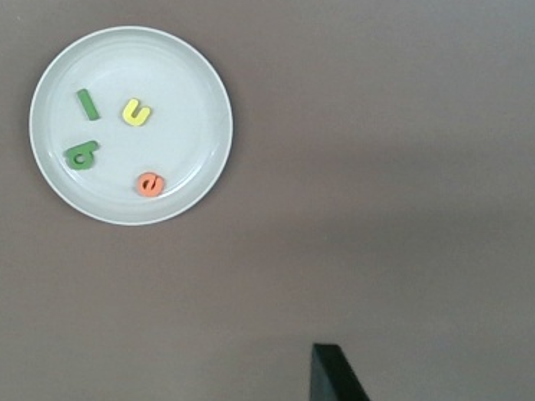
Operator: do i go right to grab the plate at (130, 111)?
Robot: No.
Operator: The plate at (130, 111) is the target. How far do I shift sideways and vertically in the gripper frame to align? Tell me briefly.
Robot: Move the gripper 4.5 centimeters left and 5.5 centimeters up.
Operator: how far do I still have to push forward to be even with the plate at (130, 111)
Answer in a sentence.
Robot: The forward distance from the fingertips along the gripper's pointing direction to the plate at (130, 111) is 40.6 centimeters.
